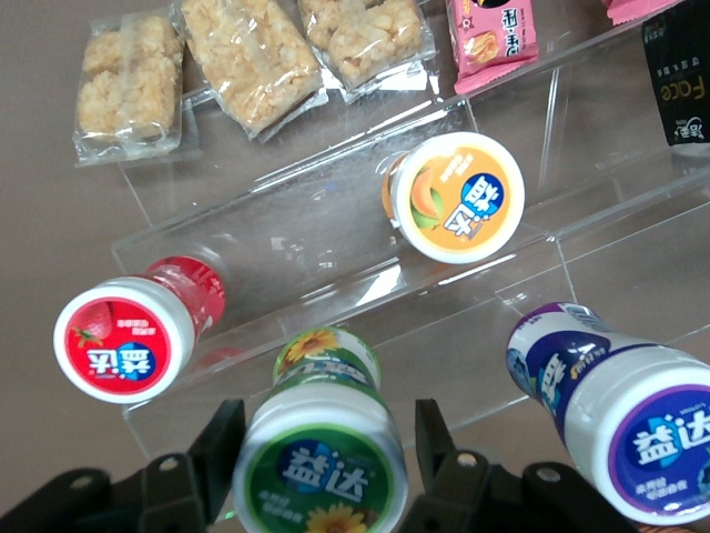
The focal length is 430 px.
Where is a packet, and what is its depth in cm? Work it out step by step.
Pixel: (494, 39)
Edge pixels: (453, 47), (536, 39)
Size in the image = sqrt((536 - 453)**2 + (47 - 39)**2) = 83 px
Real size ~ 5.2 cm
Depth = focal length * real size / size in the image = 430 * 5.2 / 83 = 26.9 cm
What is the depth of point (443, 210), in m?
0.179
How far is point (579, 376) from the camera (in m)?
0.150
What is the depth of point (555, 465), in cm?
9.9
